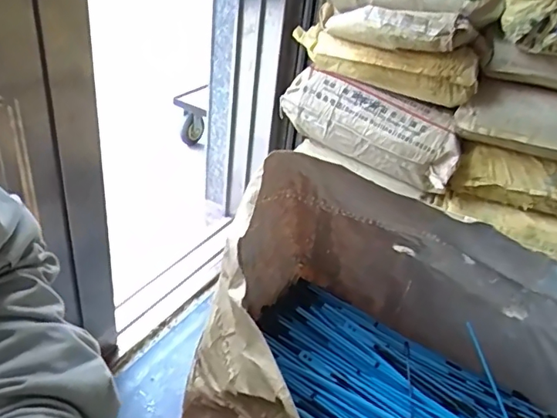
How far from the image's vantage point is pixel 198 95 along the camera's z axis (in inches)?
75.75

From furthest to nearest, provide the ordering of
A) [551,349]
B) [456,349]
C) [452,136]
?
[452,136]
[456,349]
[551,349]

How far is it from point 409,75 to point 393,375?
2.678 feet

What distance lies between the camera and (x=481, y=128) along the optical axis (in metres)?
1.139

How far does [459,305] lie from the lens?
59.8 centimetres

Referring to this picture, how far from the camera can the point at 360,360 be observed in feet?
1.746

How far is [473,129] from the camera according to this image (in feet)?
3.833

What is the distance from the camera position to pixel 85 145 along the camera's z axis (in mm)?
933

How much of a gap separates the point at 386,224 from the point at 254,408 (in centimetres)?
27.5

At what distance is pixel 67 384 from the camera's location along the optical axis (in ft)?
0.830

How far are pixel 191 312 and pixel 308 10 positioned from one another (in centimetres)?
79.6

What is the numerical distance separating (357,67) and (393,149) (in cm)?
21.2

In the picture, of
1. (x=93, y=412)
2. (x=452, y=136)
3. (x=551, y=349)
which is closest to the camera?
(x=93, y=412)

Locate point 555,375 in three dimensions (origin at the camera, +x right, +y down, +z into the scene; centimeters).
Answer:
(29.7, 18.0, 55.3)

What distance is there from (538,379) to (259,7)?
103.5 cm

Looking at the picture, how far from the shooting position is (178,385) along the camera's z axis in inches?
45.39

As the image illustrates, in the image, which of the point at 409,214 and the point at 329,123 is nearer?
the point at 409,214

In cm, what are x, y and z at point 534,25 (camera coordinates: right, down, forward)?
(52.6, -37.8, 105.7)

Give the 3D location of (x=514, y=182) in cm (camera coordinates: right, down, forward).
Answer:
(53.9, -6.1, 117.7)

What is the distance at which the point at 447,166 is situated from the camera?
1.212 m

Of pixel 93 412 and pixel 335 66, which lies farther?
pixel 335 66

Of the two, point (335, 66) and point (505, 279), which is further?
point (335, 66)

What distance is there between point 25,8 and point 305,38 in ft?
2.266
